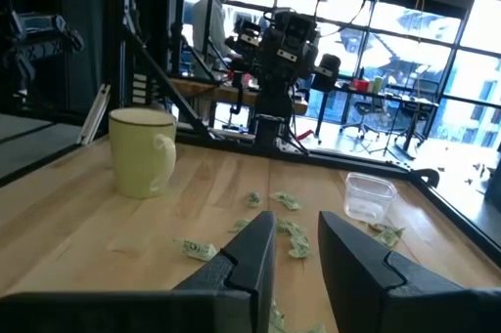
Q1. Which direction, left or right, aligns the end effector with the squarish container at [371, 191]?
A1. Right

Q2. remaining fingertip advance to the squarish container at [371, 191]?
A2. ~38.8 cm

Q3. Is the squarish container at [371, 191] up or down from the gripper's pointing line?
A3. Down

